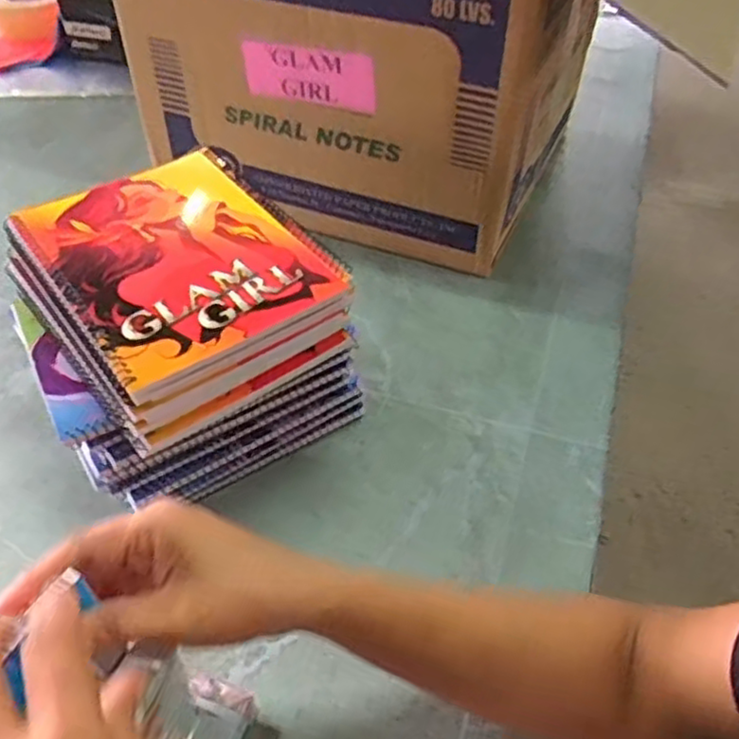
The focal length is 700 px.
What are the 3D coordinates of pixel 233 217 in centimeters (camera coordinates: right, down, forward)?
(-9.4, -10.6, 48.8)

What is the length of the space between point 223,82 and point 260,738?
0.577m

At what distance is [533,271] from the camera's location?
2.400 feet

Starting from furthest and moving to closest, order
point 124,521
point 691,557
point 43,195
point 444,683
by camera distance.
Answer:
point 691,557 → point 43,195 → point 444,683 → point 124,521

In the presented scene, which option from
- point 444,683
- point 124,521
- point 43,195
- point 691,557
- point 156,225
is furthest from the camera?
point 691,557

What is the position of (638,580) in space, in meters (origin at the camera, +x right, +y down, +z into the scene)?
(0.584, 0.459, 1.513)

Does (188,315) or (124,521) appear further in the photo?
(188,315)

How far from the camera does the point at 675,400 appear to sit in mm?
1818

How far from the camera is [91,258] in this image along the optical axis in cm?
45.1

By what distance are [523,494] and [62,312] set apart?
0.355 m

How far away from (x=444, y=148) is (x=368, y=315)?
168mm

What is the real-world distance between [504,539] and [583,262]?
363mm

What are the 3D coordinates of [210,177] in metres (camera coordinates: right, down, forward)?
(-0.117, -0.141, 0.516)

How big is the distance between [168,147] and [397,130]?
0.953 ft

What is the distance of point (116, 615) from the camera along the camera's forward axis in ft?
0.985

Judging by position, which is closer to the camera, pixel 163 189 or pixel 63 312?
pixel 63 312

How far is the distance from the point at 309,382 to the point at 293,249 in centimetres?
11.3

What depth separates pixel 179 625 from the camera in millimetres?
294

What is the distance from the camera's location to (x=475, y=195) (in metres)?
0.664

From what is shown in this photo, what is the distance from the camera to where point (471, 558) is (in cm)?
50.9

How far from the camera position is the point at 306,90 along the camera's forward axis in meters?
0.660

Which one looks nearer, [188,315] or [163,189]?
[188,315]

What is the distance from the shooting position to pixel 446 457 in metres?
0.567
